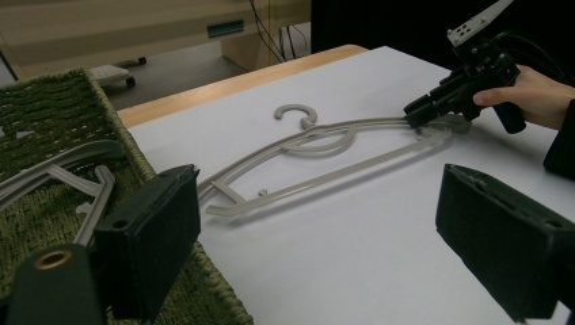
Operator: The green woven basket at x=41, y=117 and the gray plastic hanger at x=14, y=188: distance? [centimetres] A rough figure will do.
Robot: 8 cm
